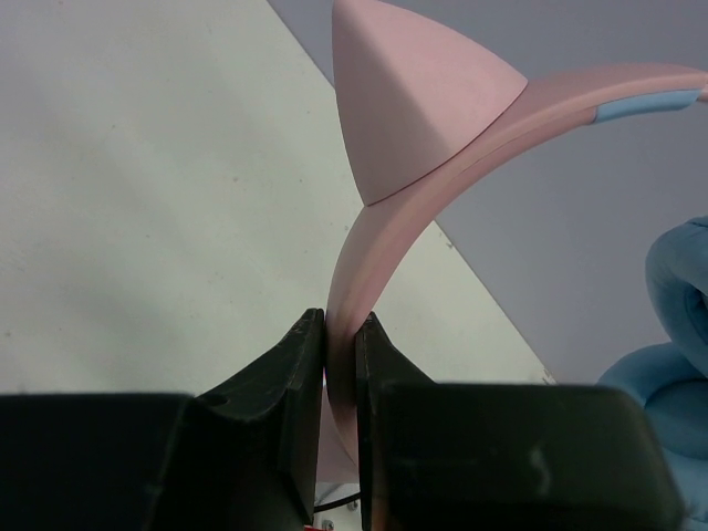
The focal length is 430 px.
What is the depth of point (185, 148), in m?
0.510
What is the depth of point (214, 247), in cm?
51.5
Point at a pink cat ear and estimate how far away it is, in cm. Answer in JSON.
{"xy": [418, 87], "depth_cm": 11.0}
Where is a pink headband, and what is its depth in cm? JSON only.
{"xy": [436, 111], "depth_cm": 10.9}
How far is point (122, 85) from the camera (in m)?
0.475
